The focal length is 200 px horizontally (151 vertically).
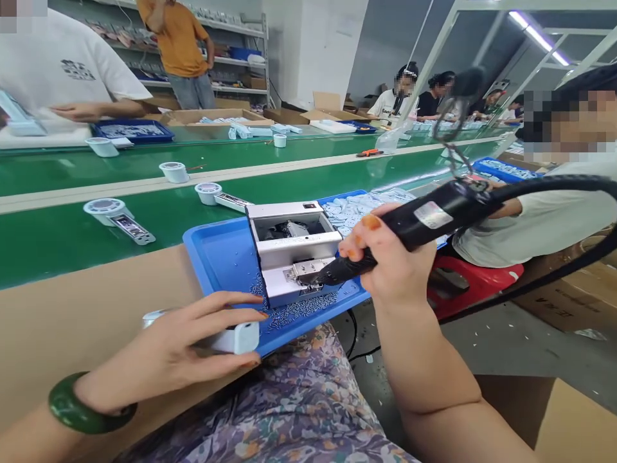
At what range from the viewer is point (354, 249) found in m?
0.177

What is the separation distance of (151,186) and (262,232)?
0.411 metres

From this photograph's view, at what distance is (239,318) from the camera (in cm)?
21.8

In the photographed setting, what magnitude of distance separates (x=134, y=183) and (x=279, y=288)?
0.546 meters

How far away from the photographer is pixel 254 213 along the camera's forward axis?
1.068 feet

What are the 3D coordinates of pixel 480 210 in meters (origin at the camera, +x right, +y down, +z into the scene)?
(0.103, -0.017, 0.111)

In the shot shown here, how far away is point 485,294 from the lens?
813 mm

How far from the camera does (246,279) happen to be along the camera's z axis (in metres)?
0.389

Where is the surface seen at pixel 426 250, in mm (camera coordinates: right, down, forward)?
(99, 21, 161)

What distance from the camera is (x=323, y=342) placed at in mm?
436

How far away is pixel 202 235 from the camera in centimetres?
45.0

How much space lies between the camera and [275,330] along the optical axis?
31.9 centimetres

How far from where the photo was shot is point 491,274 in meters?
0.841

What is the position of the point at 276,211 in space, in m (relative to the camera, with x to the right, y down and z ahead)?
(-0.050, -0.043, 0.332)
